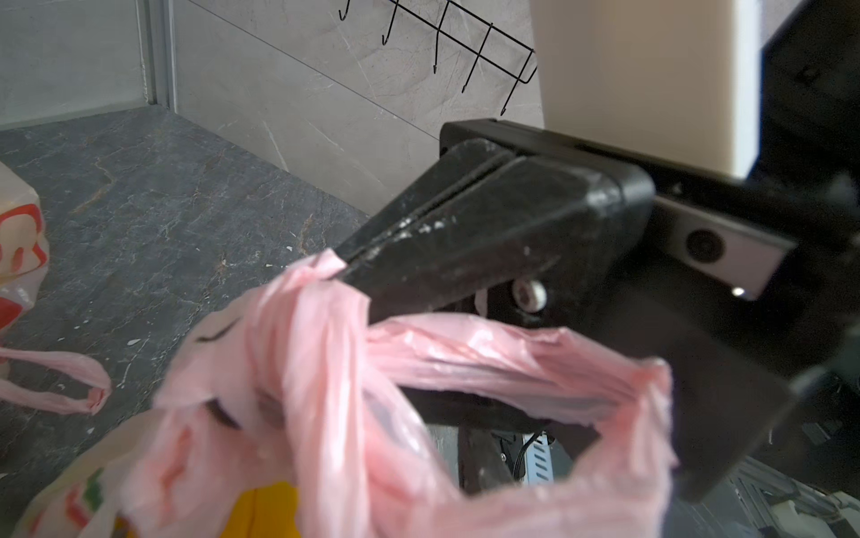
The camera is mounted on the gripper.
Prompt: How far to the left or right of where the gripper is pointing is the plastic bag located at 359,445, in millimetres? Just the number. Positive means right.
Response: -10

